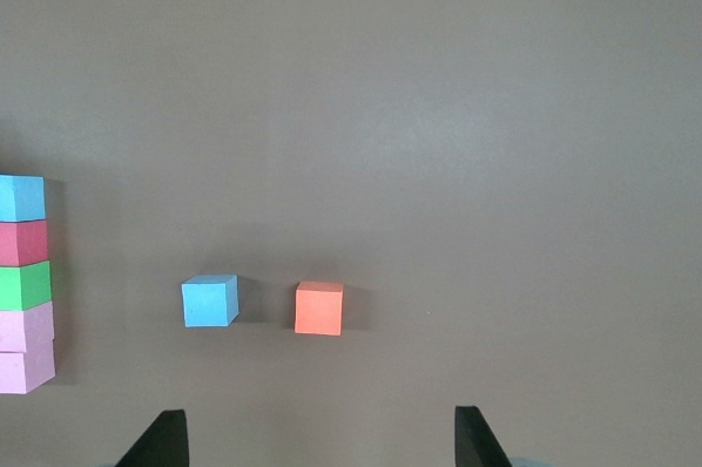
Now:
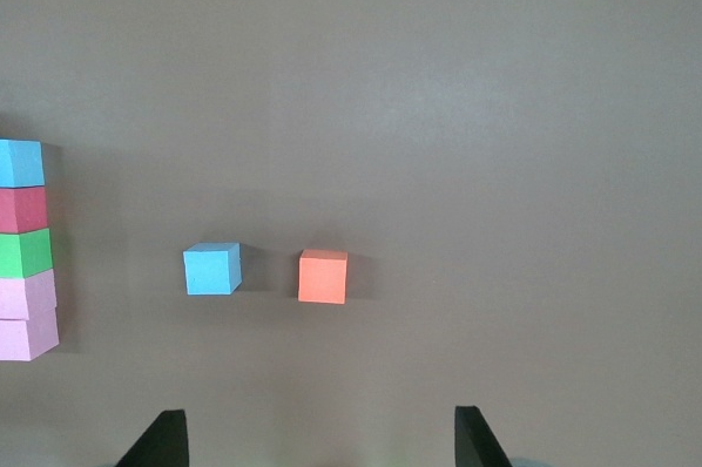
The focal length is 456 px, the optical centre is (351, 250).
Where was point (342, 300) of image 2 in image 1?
[338, 332]
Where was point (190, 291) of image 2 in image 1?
[188, 323]
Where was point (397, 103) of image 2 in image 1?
[391, 140]
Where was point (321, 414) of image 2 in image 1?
[317, 446]
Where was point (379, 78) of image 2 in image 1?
[374, 115]
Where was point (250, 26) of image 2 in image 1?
[249, 67]
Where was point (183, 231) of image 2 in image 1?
[182, 264]
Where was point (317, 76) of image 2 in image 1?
[314, 114]
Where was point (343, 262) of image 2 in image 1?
[339, 293]
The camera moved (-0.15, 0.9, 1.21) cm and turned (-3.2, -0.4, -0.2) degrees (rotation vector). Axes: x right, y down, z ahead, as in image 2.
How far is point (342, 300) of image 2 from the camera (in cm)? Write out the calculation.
Match in image 1: (338, 332)
Lens distortion: small
Without the rotation = (338, 332) rotated by (3.2, 0.4, 0.2) degrees = (341, 306)
Disparity in y = 306 - 300 = 6 px, too small to triangulate
Depth by eye: about 60.3 cm
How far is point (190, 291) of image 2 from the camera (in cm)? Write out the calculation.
Match in image 1: (188, 323)
Lens distortion: small
Without the rotation = (188, 323) rotated by (3.2, 0.4, 0.2) degrees = (193, 296)
Disparity in y = 296 - 291 = 5 px, too small to triangulate
Depth by eye: about 60.0 cm
